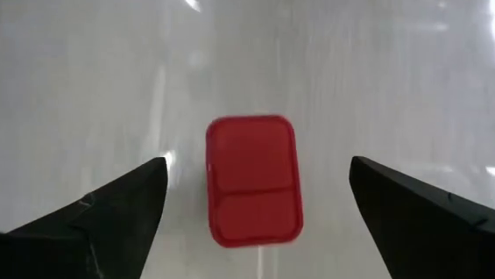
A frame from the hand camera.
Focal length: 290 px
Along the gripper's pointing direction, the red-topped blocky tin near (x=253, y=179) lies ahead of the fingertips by 3 cm.
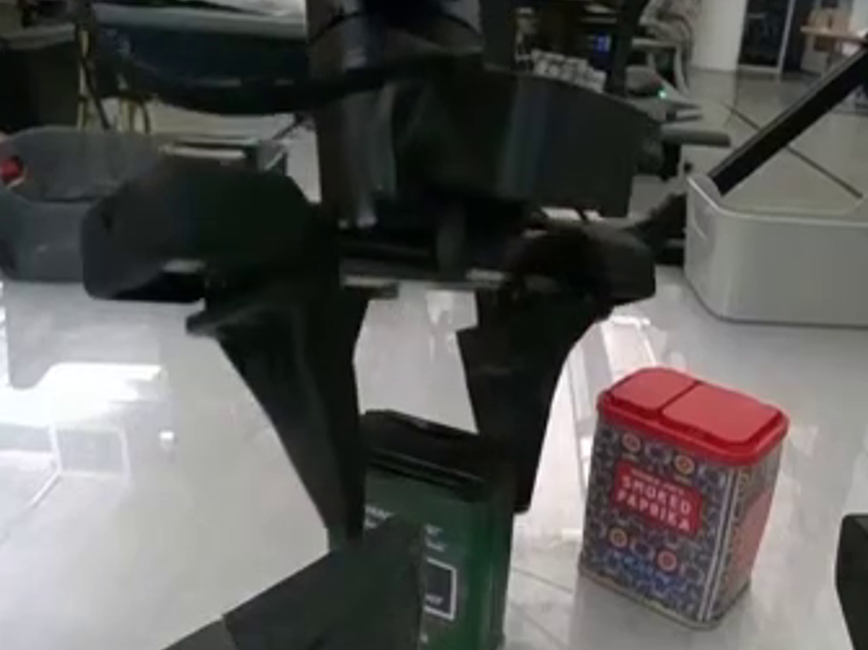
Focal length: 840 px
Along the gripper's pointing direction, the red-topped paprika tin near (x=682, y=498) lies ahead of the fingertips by 18 cm.
